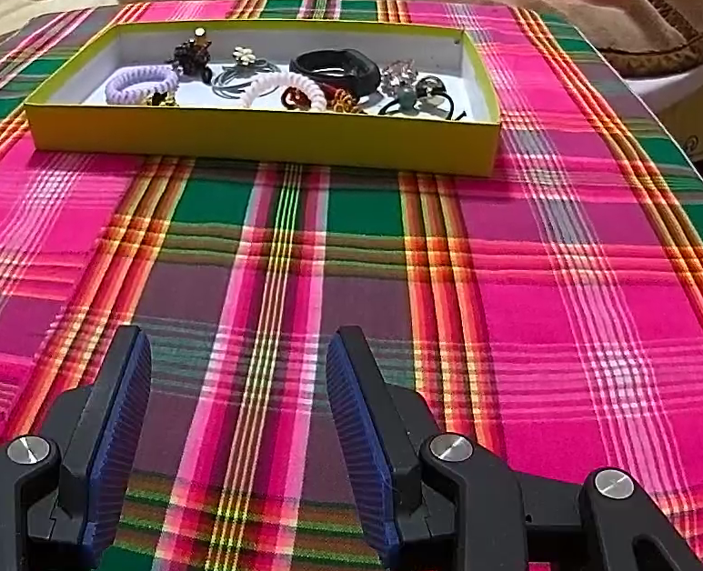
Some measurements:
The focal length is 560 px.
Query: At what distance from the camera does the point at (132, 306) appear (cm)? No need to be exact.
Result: Estimated at 22 centimeters.
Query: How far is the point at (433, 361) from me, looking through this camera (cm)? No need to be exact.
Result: The depth is 21 centimeters.
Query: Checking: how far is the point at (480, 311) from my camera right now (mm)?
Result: That's 230 millimeters.
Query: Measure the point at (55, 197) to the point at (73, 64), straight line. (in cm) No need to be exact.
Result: Approximately 13 centimeters.
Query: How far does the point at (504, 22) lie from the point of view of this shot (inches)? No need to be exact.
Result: Roughly 19 inches from the viewpoint.
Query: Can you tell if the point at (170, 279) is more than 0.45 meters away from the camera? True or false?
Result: False
